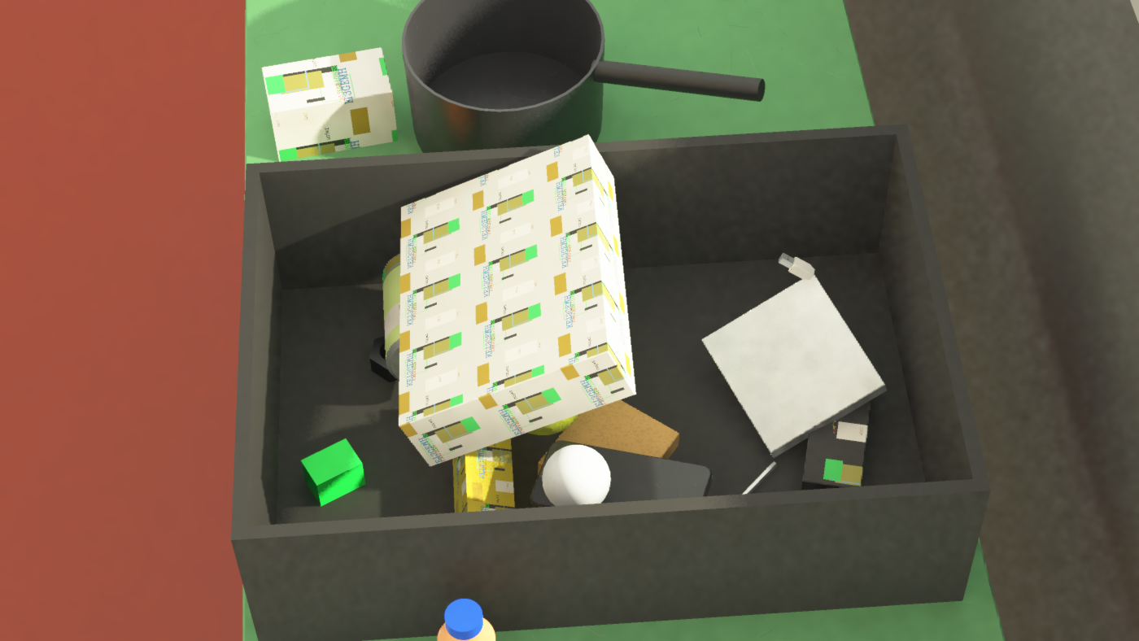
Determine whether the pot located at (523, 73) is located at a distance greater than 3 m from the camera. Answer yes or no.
No
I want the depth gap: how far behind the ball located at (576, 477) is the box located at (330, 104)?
0.4 m
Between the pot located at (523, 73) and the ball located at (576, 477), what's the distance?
0.6 m
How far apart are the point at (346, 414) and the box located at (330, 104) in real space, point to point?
0.3 m
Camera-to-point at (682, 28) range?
2.2 m
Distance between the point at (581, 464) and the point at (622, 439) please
0.1 m
